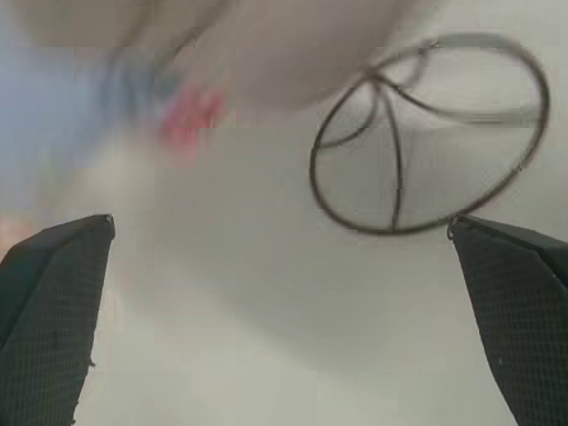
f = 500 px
Question: closer one? pixel (510, 302) / pixel (389, 203)
Answer: pixel (510, 302)

Question: is the camera less than 21in away from pixel (360, 88)
True or false?
Answer: true

Question: i need the depth for pixel (294, 161)
Report lengths in inches. Round it.
Answer: about 15in

Question: Please compare pixel (554, 353) and pixel (392, 95) and say which is nearer to the camera.
Answer: pixel (554, 353)

Question: how far away is pixel (554, 353) from pixel (389, 203)
Report lengths in inches. Round it.
Answer: about 9in

Question: Kindly provide the distance between pixel (510, 302) and pixel (294, 161). Report lengths in inches. Round it.
Answer: about 12in

